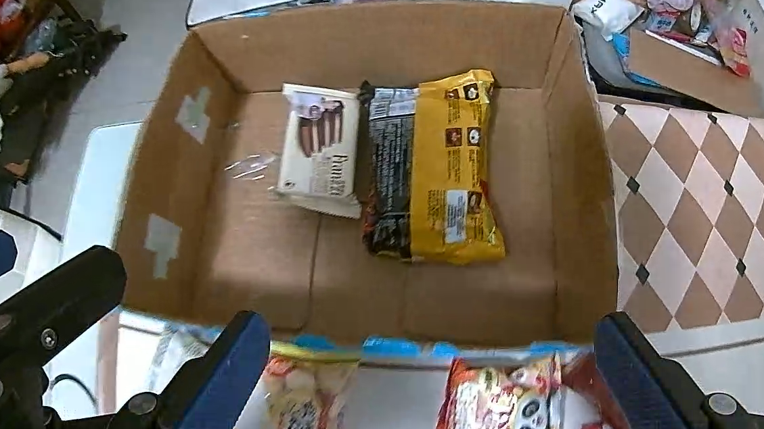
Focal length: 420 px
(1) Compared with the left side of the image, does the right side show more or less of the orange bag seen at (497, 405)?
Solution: more
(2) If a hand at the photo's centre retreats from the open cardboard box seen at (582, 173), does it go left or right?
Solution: left
